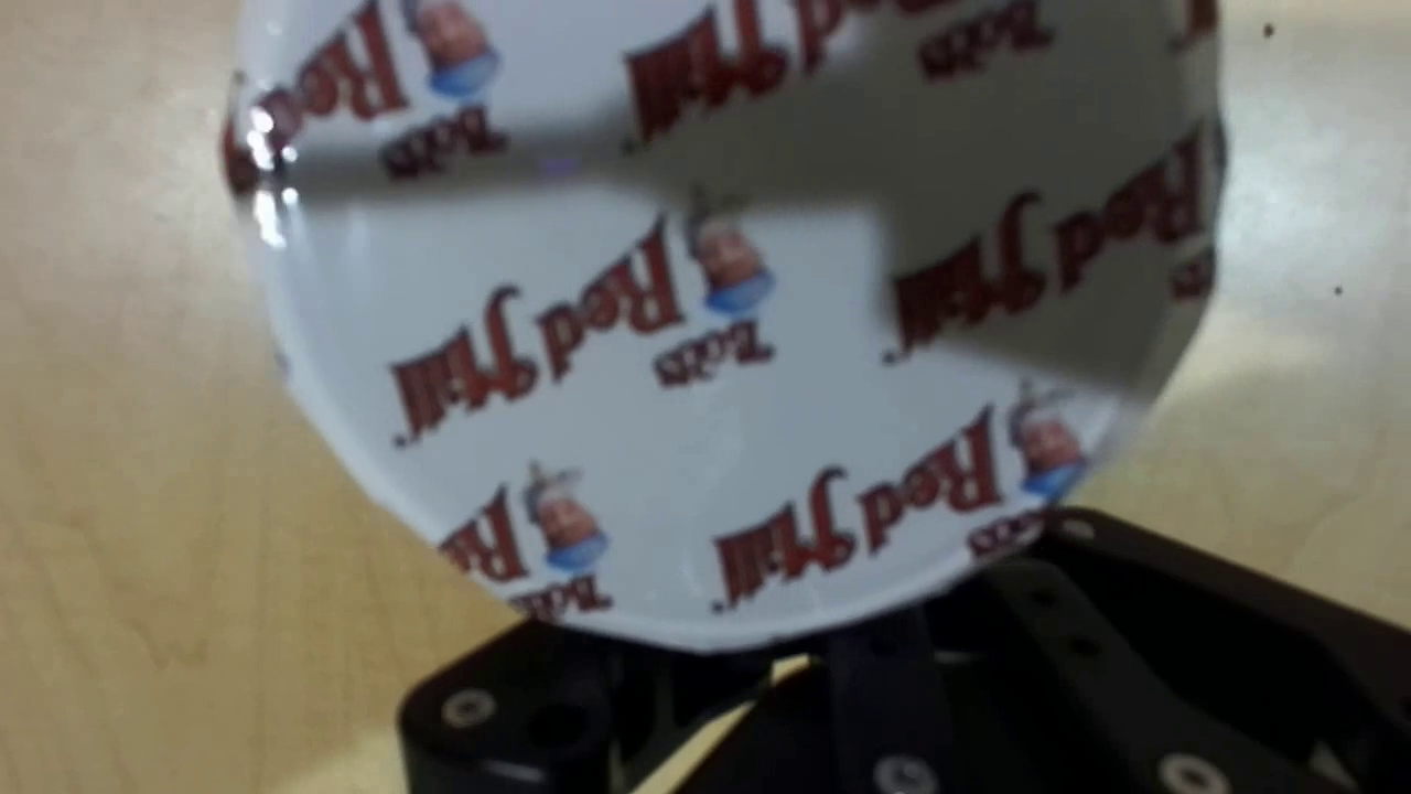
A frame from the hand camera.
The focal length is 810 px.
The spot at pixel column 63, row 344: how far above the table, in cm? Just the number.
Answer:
0
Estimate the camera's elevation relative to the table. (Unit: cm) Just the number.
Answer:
16
